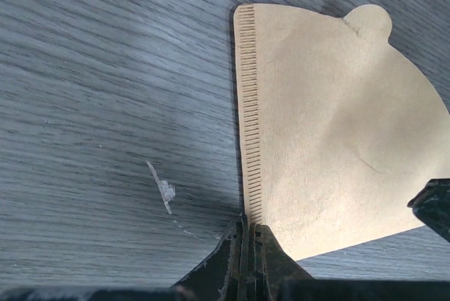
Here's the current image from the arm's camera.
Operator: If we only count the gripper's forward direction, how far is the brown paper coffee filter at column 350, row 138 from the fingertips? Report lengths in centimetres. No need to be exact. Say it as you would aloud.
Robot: four centimetres
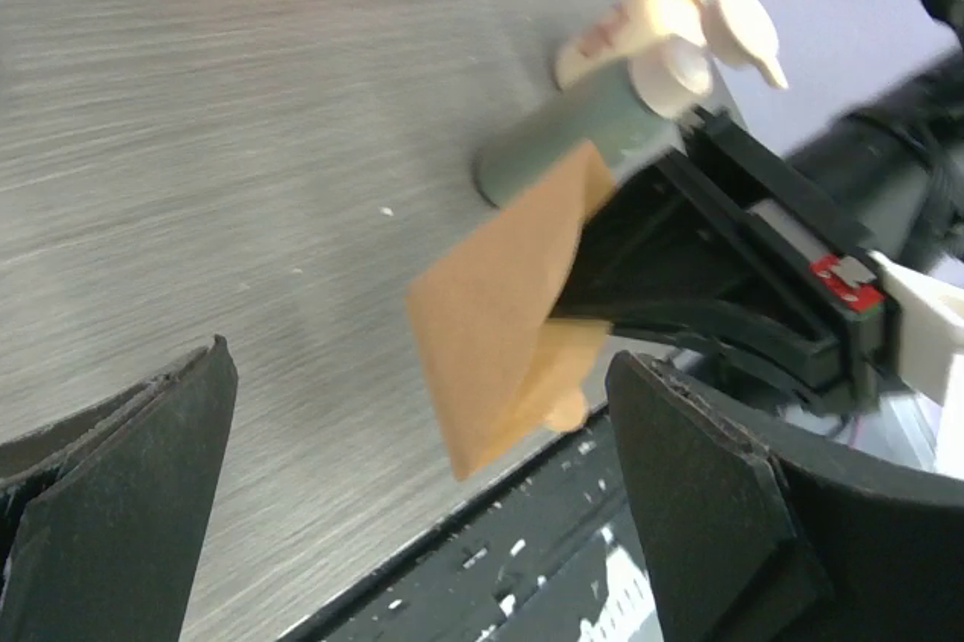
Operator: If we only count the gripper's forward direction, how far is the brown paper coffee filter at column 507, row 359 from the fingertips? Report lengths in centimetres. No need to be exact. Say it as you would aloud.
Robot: five centimetres
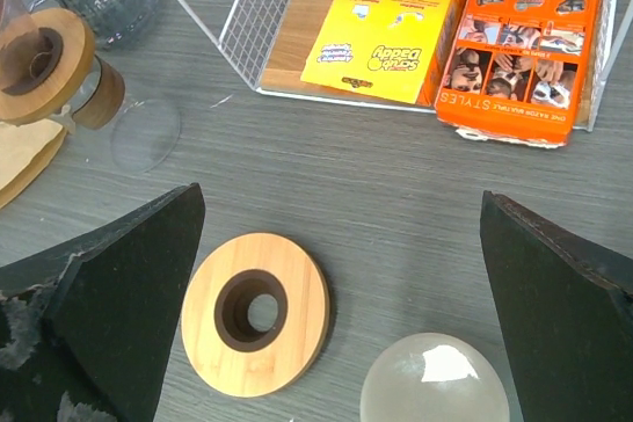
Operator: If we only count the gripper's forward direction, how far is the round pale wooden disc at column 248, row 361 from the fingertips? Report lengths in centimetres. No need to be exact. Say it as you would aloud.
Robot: three centimetres
